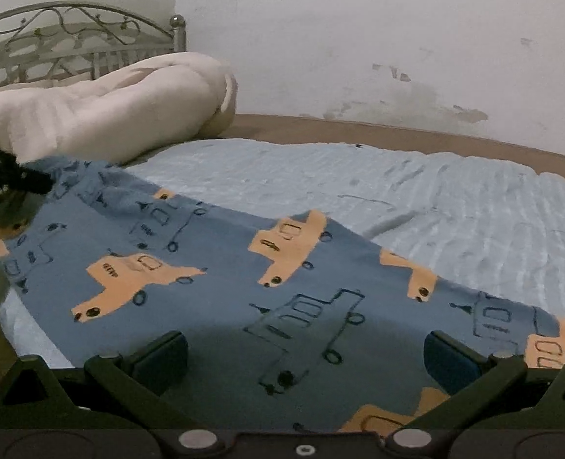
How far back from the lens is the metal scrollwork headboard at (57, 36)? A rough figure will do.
Looks like 121 cm.

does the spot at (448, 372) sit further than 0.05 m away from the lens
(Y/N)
Y

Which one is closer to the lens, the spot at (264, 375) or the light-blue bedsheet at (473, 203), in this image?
The spot at (264, 375), by the look of it.

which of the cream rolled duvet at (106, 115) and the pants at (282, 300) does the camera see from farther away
The cream rolled duvet is the more distant one.

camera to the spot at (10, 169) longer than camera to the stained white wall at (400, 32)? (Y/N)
N

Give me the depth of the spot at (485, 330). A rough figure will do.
Around 18 cm.

